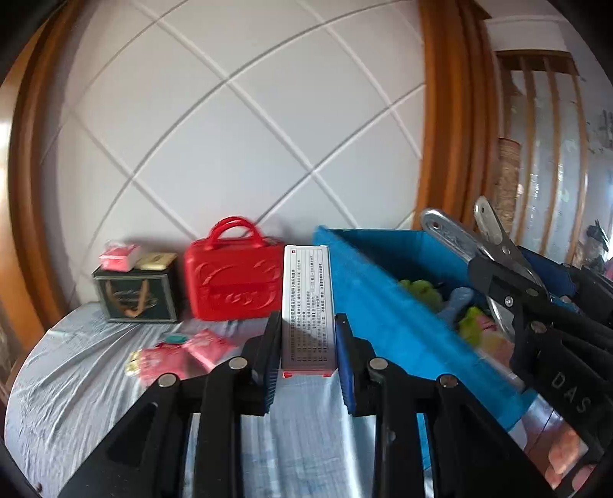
Between the white quilted headboard near 238,126 and the upright white printed box near 307,303, the distance is 68.2 cm.
Measured from the camera, the white quilted headboard near 238,126 sits behind the upright white printed box near 307,303 by 49.4 cm.
Comparing pixel 178,79 with pixel 421,208, the object at greater depth is pixel 421,208.
The distance from the camera to the red handbag near 232,282 is 60.4 cm.
Along the camera's viewing axis, the dark box near 134,293 is 53.7 cm out.
As the crow flies, the red handbag near 232,282 to pixel 326,336 is 54.2 cm.
